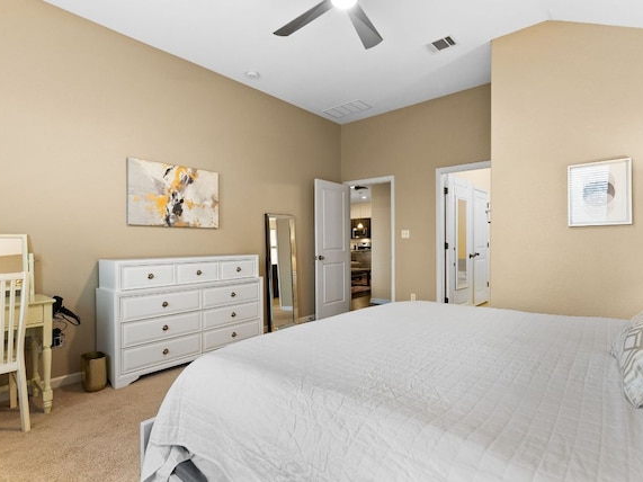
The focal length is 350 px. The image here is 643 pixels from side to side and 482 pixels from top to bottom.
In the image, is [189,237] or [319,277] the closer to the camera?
[189,237]

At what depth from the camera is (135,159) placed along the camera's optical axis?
334cm

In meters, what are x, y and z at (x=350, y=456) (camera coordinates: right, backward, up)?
(0.07, -0.86, -0.52)

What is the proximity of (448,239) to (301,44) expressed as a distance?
3023mm

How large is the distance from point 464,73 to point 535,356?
11.6ft

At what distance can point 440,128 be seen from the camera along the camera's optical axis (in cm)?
453

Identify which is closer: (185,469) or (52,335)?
(185,469)

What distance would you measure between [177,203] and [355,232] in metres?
7.63

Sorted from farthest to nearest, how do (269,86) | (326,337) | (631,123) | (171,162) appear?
(269,86) → (171,162) → (631,123) → (326,337)

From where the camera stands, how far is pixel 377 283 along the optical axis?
6.66m

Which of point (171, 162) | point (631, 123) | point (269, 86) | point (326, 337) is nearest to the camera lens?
point (326, 337)

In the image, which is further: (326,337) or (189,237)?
(189,237)

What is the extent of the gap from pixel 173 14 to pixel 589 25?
335 centimetres

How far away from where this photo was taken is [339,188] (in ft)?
17.4

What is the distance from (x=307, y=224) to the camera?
16.7 ft

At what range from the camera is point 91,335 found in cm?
309

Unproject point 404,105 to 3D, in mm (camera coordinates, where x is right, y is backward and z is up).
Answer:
(1145, -4794, 1853)

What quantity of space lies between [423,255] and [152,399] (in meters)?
3.49

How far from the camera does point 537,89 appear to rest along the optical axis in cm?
298

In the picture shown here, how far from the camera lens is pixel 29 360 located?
9.17 ft

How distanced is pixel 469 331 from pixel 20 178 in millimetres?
3268

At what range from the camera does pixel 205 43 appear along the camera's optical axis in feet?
11.1

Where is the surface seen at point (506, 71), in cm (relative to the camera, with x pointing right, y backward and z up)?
(168, -315, 153)
